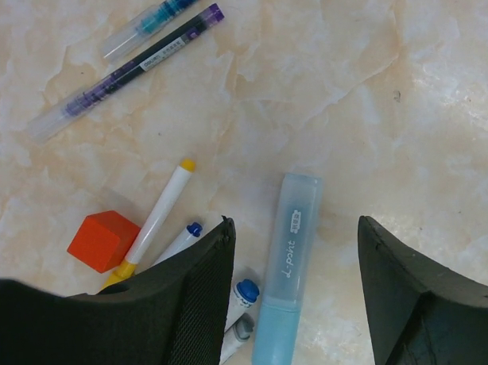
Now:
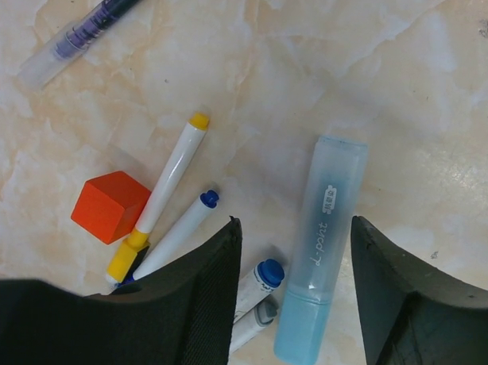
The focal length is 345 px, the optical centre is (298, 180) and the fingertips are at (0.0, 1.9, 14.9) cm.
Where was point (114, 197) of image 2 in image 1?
[111, 229]
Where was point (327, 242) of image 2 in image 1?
[295, 256]
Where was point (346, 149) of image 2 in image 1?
[307, 182]
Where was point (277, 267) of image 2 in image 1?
[253, 285]
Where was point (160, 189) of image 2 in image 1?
[151, 222]
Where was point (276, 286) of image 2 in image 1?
[253, 301]
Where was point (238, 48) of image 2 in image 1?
[220, 108]
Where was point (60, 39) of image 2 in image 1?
[70, 101]
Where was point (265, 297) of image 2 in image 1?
[242, 315]
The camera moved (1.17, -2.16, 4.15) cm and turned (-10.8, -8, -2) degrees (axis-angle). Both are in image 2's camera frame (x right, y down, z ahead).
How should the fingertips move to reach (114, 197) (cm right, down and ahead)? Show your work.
Same point in image 1: (111, 229)
Lens distortion: small
Corrected for the turn = (111, 229) rotated by (10.8, 8, 2) degrees = (170, 157)
Shift in x = 170 - 114 = 56 px
Pixels from centre = 170 - 298 = -128 px
Depth = (focal length × move right - pixels from centre × move ahead) / shift = (345 × 1.17 - (-128) × 4.15) / 56 = (403.65 - (-531.2)) / 56 = 934.85 / 56 = 16.7 cm
Right of the camera = (x - centre x) × depth / focal length = (114 - 298) × 16.7 / 345 = -8.9 cm
Down from the camera = (y - centre y) × depth / focal length = (197 - 180) × 16.7 / 345 = 0.8 cm
Offset = (right, down, depth) - fingertips = (-8.9, 0.8, 16.7) - (0.0, 1.9, 14.9) = (-8.9, -1.1, 1.8) cm
Between the fingers? no
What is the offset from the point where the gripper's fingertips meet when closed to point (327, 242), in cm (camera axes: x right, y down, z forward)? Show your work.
Same point in image 1: (295, 256)
Lens distortion: small
Corrected for the turn = (295, 256) rotated by (10.8, 8, 2) degrees = (342, 191)
Shift in y = 191 - 242 = -51 px
Pixels from centre = 191 - 180 = 11 px
Depth = (focal length × move down - pixels from centre × move ahead) / shift = (345 × (-2.16) - 11 × 4.15) / (-51) = (-745.2 - 45.65) / (-51) = -790.85 / (-51) = 15.5 cm
Right of the camera = (x - centre x) × depth / focal length = (327 - 298) × 15.5 / 345 = 1.3 cm
Down from the camera = (y - centre y) × depth / focal length = (242 - 180) × 15.5 / 345 = 2.8 cm
Offset = (right, down, depth) - fingertips = (1.3, 2.8, 15.5) - (0.0, 1.9, 14.9) = (1.3, 0.9, 0.6) cm
Between the fingers? yes
